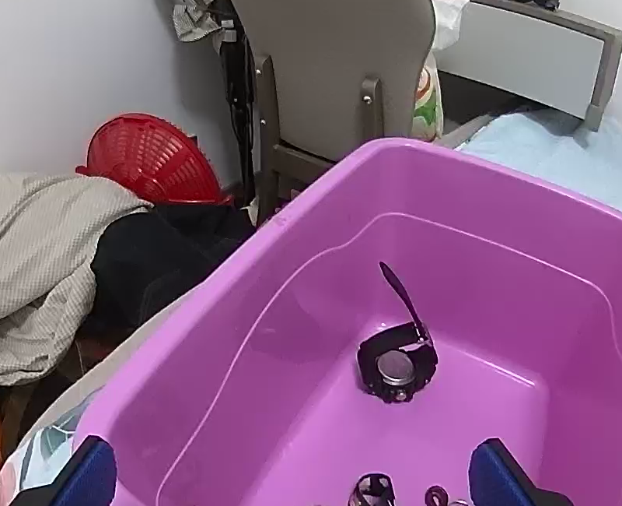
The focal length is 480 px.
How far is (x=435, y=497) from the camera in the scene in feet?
1.054

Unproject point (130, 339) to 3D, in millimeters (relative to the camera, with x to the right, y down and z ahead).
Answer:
(-185, 85, 456)

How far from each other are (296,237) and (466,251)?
183mm

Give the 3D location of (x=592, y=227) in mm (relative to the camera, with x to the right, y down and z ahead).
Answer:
(226, -26, 335)

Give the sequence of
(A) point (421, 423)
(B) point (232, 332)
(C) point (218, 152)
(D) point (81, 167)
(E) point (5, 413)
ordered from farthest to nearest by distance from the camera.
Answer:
(C) point (218, 152), (D) point (81, 167), (E) point (5, 413), (A) point (421, 423), (B) point (232, 332)

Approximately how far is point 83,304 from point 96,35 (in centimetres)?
69.8

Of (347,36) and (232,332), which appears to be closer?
(232,332)

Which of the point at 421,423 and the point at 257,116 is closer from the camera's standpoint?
the point at 421,423

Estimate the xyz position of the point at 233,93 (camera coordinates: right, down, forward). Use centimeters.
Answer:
(-19.3, -41.0, 116.3)

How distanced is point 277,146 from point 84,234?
0.495 metres

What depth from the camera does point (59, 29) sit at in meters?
0.909

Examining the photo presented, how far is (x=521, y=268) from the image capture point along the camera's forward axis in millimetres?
383

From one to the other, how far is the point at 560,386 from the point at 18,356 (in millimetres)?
778

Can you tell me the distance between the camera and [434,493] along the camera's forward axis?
1.058ft

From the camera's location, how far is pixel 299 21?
0.812m

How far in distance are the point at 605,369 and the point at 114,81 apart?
119.1cm

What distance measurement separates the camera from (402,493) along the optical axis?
1.066 feet

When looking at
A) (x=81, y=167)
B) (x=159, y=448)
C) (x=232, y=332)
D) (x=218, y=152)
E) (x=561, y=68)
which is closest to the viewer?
(x=159, y=448)

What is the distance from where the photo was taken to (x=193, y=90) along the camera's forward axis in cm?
130.8

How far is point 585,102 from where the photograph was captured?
83.7 centimetres

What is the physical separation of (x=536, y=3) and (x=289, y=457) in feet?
3.628

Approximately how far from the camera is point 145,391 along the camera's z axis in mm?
185

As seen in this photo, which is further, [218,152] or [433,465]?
[218,152]
